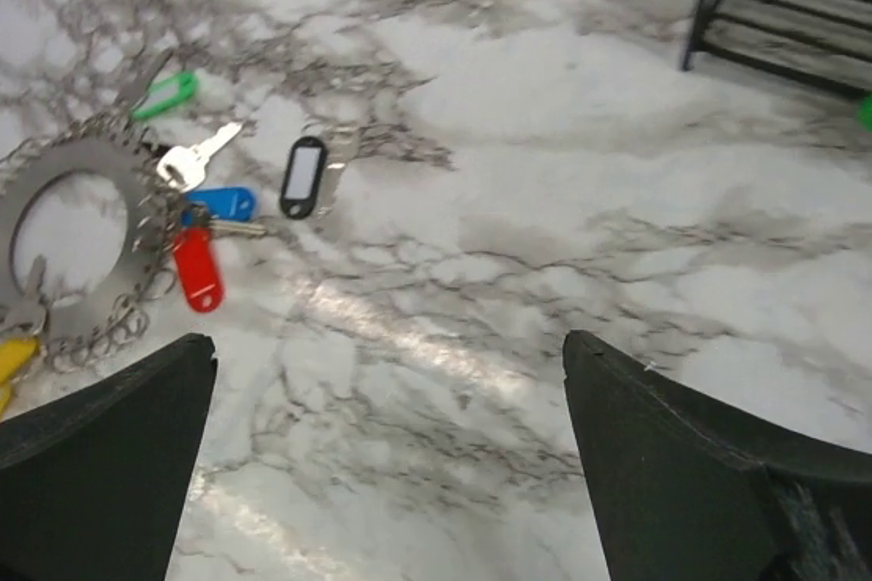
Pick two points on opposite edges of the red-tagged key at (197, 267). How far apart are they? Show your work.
Real size: about 4.9 cm
Edges: (187, 228), (208, 311)
Size in pixels = sqrt((208 - 187)^2 + (311 - 228)^2) = 86 px
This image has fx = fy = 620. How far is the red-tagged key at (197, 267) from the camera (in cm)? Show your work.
Depth = focal length * real size / size in pixels = 620 * 4.9 / 86 = 35.3 cm
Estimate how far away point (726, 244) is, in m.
0.273
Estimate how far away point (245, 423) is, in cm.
30.5
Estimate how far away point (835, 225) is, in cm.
26.4
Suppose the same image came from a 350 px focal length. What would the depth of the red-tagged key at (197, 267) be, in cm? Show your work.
Depth = focal length * real size / size in pixels = 350 * 4.9 / 86 = 19.9 cm
